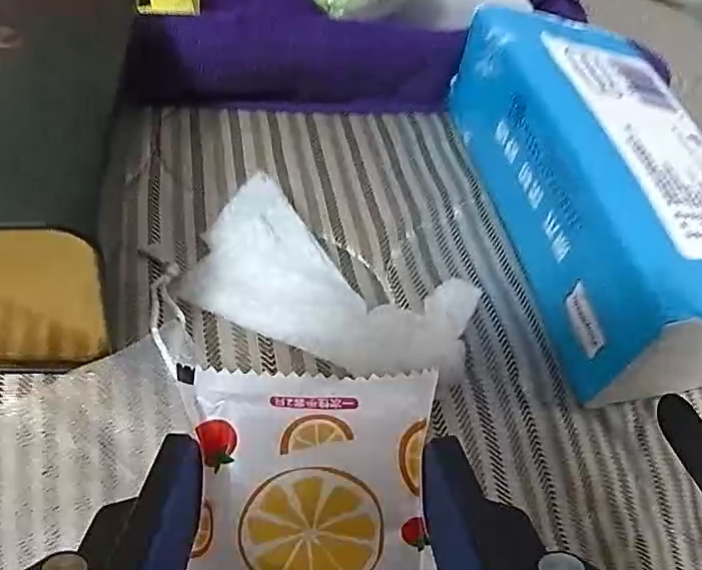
- the camera and point (474, 438) less than 27 centimetres apart? Write 1 for yes and 0 for no.
- 1
- When you look at this photo, can you tell me which of the two, point (528, 357) or point (191, 461), is positioned farther away from the camera that took it?
- point (528, 357)
- what depth is point (158, 519) at
(in centimeters) Round it.
- 9 centimetres
- Estimate how far from the lens point (100, 41) is. (in centimeters) Round it.
- 15 centimetres
- What depth would a depth sensor at the camera report for point (373, 101)? (in centimeters) Round it.
- 26 centimetres
- Determine the distance from point (373, 101) to point (100, 41). (in centimeters) Round it.
- 13 centimetres
